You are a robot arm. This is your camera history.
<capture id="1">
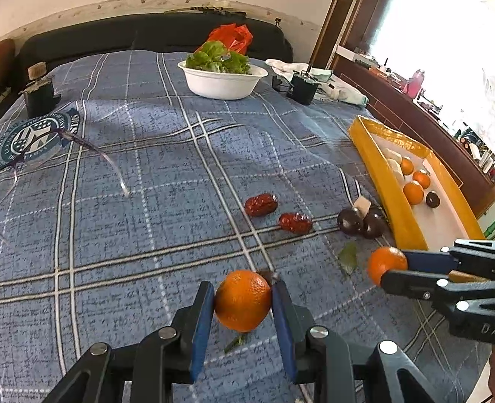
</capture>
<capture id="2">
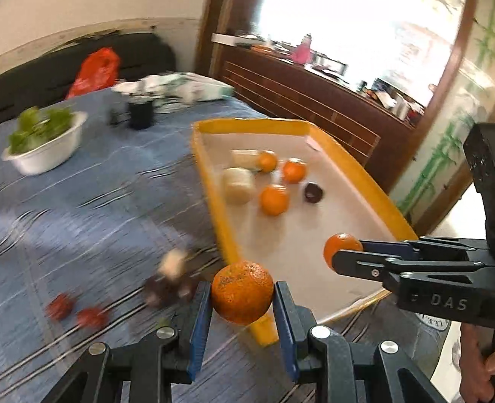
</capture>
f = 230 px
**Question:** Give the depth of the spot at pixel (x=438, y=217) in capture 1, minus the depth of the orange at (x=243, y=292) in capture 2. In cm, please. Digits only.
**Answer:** 19.7

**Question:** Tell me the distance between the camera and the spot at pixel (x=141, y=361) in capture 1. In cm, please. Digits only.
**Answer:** 5.5

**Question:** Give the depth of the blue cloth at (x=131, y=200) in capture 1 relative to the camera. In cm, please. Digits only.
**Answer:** 19.1

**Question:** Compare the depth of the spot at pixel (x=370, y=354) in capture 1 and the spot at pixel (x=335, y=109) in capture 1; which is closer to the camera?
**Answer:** spot at pixel (x=370, y=354) in capture 1

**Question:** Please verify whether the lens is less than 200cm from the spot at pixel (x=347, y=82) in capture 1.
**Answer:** yes

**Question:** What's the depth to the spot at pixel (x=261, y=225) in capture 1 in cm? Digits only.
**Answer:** 20.7

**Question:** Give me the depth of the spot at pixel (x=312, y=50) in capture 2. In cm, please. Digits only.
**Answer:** 94.0

